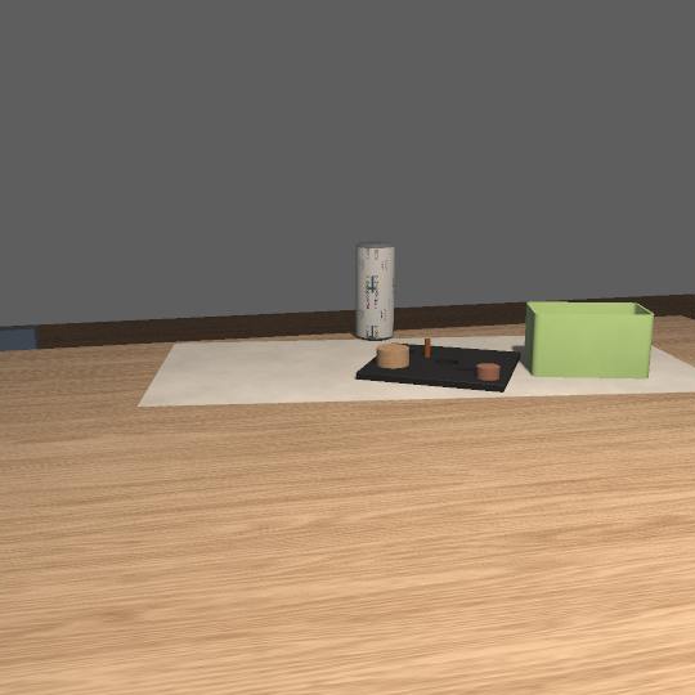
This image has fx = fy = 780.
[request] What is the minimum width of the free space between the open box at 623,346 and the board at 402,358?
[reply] 0.6 cm
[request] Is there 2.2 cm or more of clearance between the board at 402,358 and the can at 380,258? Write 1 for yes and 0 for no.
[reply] 1
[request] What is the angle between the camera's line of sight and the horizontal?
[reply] 14°
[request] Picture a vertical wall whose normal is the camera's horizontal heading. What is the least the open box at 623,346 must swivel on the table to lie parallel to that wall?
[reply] 5°
